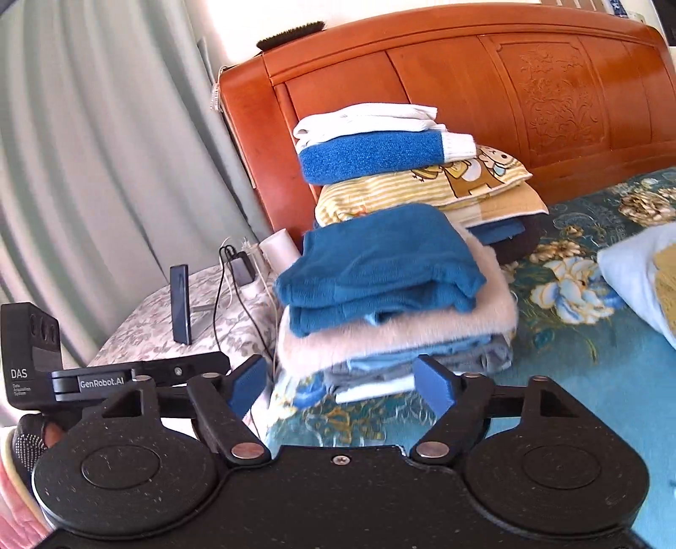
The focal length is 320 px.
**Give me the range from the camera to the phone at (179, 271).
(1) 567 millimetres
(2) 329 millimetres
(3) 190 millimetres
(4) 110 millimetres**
1

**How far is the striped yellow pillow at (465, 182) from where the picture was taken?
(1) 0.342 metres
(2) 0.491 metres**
2

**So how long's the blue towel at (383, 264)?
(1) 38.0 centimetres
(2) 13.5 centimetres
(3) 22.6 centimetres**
3

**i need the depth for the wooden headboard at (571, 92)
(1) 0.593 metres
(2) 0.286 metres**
1

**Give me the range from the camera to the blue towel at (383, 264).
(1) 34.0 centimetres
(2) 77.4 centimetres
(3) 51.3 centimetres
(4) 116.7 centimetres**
1

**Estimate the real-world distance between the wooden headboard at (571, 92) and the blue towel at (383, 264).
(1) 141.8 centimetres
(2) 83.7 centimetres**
2

